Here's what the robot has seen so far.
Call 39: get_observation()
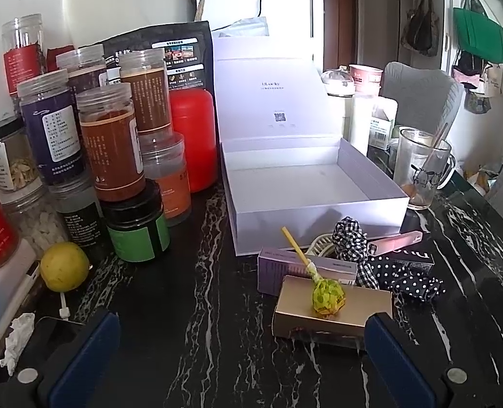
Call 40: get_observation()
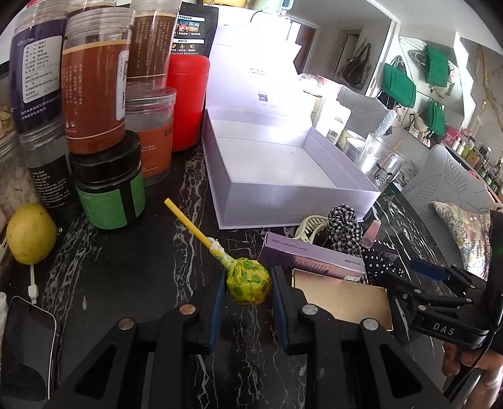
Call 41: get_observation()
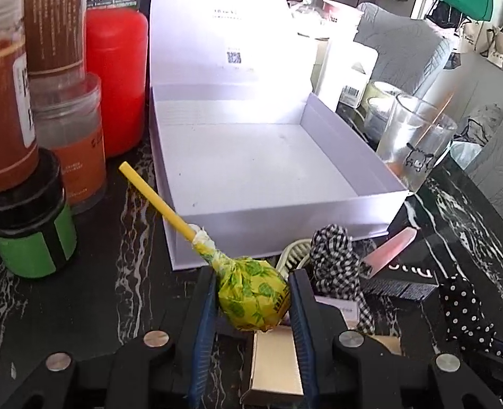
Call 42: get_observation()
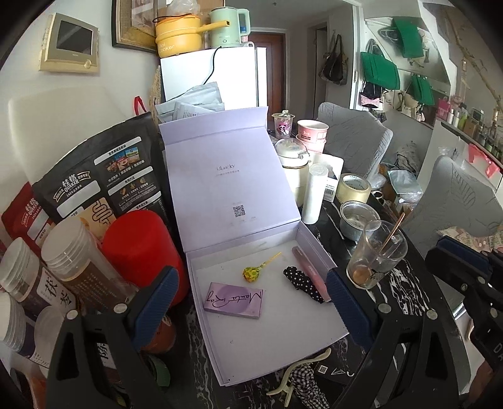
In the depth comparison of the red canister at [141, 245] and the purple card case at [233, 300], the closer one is the red canister.
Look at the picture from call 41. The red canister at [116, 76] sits 279 millimeters from the camera.
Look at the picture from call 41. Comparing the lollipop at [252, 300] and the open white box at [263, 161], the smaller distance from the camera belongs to the lollipop.
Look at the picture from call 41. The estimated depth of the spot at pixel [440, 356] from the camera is 67 millimeters.
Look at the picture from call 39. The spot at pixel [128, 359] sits 218 millimeters from the camera.
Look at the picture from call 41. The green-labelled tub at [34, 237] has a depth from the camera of 187 millimeters.
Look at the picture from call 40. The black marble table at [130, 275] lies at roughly 143 millimeters from the camera.
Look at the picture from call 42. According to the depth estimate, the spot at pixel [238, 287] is 303 millimeters from the camera.
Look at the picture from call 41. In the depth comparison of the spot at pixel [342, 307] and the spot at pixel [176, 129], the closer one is the spot at pixel [342, 307].
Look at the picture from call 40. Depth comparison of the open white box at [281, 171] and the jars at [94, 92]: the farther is the open white box.
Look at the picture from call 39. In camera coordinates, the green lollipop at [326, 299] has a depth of 207 millimeters.
